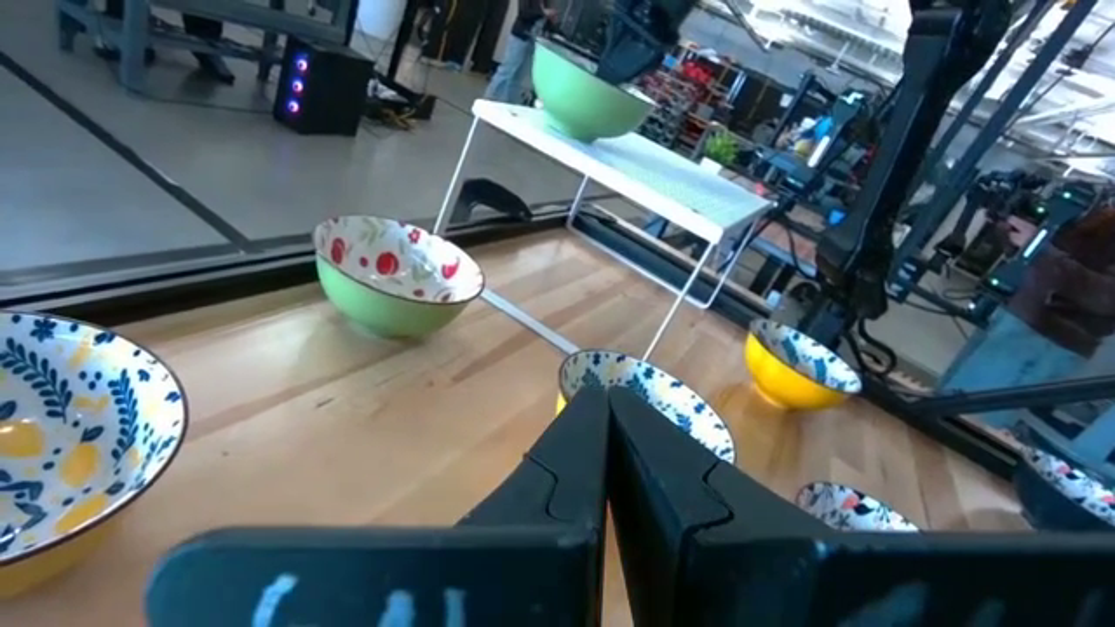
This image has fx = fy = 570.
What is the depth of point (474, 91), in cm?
438.9
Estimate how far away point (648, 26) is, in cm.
49.0
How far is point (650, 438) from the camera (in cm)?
8.2
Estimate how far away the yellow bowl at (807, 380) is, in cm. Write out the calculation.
Real size ~ 10.0 cm
Edges: (745, 346), (843, 400)
Apparent size = sqrt((843 - 745)**2 + (400 - 346)**2) = 112 px
Distance from the camera = focal length * real size / apparent size = 570 * 10.0 / 112 = 50.9 cm
